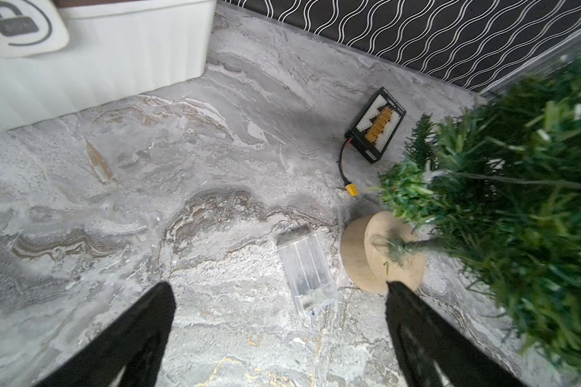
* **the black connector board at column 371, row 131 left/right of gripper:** Right.
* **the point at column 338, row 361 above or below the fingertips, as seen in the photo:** Below.
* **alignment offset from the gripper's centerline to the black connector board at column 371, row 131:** 15.0 centimeters to the right, then 4.0 centimeters down.
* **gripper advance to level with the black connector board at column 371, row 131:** 31.0 centimeters.
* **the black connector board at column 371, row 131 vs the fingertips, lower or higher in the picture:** Higher.
